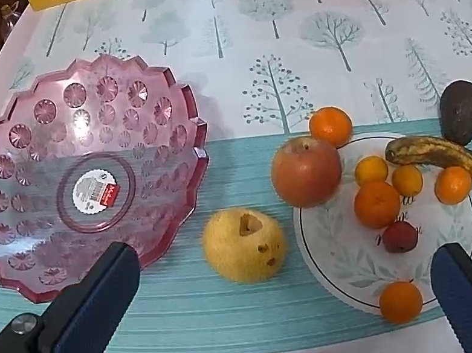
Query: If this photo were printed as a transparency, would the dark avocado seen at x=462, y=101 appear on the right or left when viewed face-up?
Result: Right.
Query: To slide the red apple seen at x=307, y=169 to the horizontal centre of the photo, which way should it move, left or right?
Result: Left.
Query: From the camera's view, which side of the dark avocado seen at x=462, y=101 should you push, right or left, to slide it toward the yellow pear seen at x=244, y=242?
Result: Right.
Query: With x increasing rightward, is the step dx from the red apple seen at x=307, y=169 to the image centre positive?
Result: No.
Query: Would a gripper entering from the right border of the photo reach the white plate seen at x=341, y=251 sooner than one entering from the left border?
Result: Yes.
